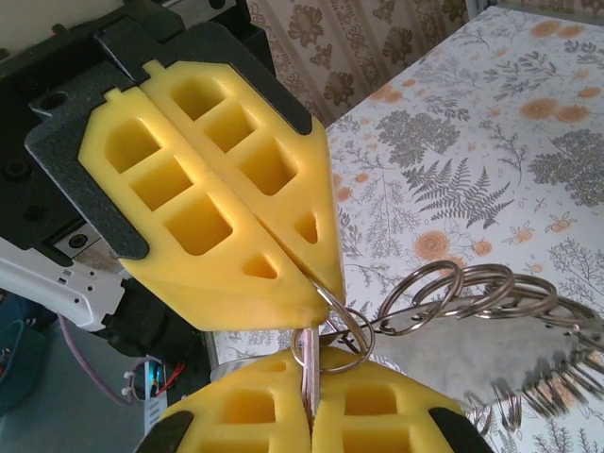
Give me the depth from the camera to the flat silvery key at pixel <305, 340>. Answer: 0.076 meters
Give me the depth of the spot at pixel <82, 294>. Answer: 0.409 meters
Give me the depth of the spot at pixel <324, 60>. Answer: 0.696 meters
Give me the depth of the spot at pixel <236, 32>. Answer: 0.123 meters
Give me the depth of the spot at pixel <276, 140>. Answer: 0.079 meters
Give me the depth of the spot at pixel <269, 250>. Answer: 0.072 meters
